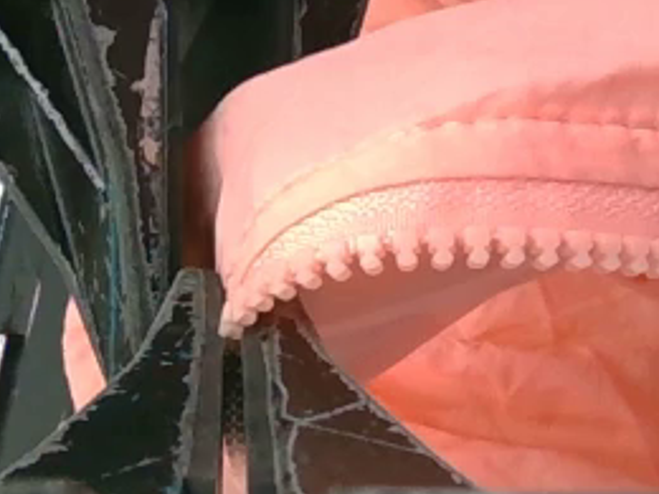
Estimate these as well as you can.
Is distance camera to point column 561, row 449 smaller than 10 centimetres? No.
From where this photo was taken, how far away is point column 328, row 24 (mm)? Roughly 154 millimetres.
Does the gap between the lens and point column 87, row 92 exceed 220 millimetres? No.
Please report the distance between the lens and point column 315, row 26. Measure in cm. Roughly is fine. Roughly 15 centimetres.
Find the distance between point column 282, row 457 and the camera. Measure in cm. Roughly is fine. Roughly 8 centimetres.
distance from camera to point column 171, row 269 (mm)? Roughly 145 millimetres.
